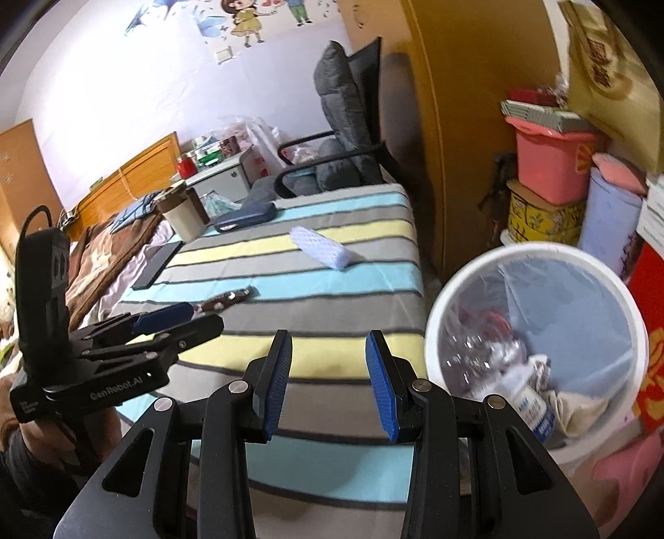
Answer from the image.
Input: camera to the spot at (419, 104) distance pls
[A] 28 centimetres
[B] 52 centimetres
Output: B
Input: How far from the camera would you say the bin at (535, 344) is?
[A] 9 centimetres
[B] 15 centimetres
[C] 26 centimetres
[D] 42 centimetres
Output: C
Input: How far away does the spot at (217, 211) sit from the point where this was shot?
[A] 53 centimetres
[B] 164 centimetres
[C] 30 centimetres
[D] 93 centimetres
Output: D
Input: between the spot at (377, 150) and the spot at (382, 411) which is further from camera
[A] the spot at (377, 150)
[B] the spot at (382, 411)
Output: A
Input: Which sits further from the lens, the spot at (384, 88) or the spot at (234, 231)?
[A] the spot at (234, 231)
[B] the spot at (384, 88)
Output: B
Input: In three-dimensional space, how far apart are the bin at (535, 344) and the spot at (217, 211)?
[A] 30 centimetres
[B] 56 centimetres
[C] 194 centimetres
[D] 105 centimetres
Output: D
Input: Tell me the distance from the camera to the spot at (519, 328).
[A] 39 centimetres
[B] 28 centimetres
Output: B
